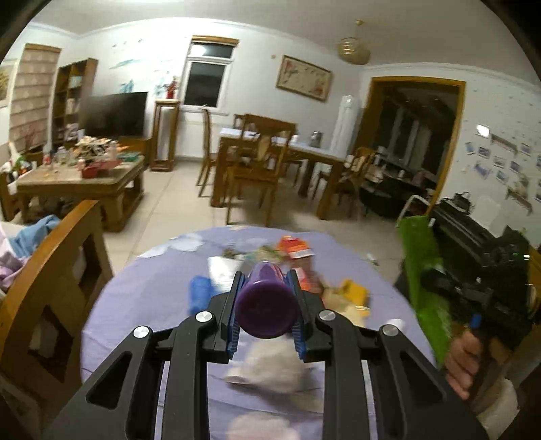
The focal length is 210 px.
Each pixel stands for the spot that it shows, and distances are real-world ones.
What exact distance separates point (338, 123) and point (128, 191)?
134.40 inches

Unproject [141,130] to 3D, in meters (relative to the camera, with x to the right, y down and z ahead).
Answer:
(-1.912, -1.466, 2.552)

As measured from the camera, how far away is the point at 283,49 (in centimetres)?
262.2

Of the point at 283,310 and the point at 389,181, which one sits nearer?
the point at 283,310

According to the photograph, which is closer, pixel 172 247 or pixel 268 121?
pixel 172 247

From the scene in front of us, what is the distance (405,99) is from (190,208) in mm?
4469

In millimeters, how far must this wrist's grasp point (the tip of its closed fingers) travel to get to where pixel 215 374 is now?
162

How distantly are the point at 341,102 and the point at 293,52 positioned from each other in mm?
1305

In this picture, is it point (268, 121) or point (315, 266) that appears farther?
point (268, 121)

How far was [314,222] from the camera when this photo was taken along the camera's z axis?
7.737 ft

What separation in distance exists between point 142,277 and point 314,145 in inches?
104.00

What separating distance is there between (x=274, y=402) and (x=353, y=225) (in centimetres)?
260.6

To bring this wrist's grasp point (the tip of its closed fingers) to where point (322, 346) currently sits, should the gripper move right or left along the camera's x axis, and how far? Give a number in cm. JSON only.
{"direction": "right", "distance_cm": 2.1}

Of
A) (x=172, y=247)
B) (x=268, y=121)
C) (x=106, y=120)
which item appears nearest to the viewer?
(x=172, y=247)

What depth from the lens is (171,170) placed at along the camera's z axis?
2.92m

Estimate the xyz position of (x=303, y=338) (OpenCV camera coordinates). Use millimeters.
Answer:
(14, 43, 72)

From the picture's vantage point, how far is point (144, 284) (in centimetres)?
28.6

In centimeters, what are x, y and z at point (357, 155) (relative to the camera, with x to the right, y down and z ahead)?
(132.1, -101.7, 269.6)

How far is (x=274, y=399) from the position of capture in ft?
0.58

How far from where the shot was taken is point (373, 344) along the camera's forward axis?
2.52 inches

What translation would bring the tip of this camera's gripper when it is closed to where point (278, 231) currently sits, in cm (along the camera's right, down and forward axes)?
(3.0, -2.2, 39.5)

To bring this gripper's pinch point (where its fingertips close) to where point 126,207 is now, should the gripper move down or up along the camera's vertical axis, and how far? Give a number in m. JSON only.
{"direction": "up", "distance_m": 0.206}

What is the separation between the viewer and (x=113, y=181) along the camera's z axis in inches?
48.91

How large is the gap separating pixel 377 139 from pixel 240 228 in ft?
14.72

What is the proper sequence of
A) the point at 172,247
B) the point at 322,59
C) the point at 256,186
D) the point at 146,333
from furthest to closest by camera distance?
the point at 322,59 → the point at 256,186 → the point at 172,247 → the point at 146,333

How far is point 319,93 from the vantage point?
3.15 metres

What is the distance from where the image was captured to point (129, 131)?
249.2cm
